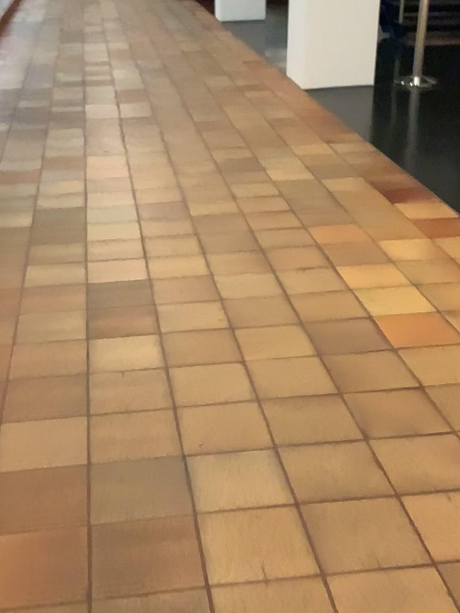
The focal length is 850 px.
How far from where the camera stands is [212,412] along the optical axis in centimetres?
250

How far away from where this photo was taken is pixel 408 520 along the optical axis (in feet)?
6.72

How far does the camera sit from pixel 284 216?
410 centimetres

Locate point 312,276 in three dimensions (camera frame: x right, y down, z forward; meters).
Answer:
(0.33, -0.12, 3.41)

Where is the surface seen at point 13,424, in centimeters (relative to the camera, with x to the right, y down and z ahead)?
(-63, 34, 244)

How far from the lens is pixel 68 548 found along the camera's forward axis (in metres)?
1.97

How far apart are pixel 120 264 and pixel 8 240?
61 cm

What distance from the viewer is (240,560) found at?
192 cm

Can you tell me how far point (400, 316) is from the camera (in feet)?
10.1

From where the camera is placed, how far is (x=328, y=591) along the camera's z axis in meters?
1.83

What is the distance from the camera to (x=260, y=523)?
2.04 meters

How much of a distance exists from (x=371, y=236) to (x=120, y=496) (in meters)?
2.07

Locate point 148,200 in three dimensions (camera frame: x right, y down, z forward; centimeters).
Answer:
(-41, -54, 432)

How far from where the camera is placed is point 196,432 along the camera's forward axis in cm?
241
